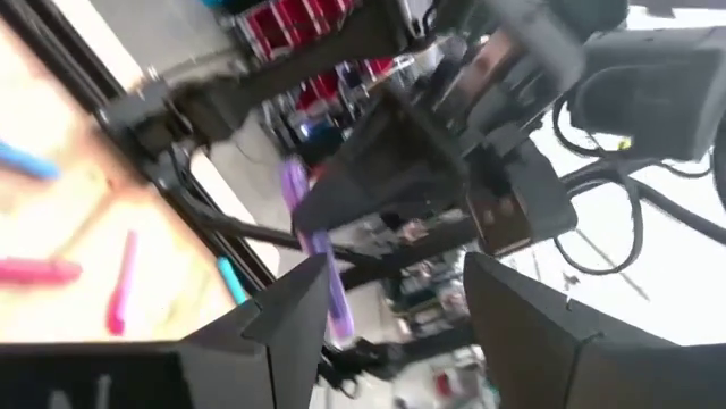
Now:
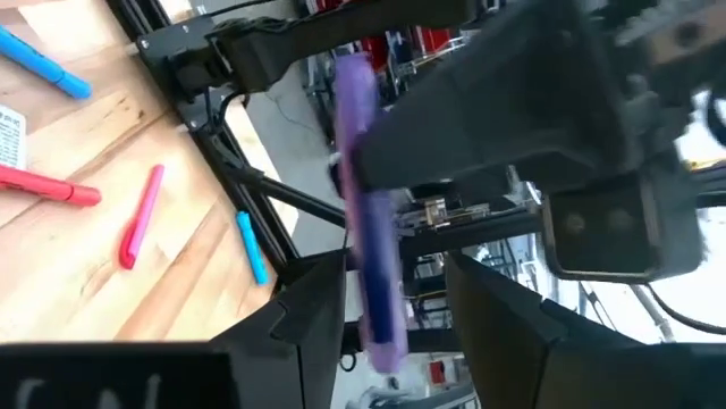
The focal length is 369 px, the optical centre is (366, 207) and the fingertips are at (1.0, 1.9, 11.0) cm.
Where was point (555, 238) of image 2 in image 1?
[482, 230]
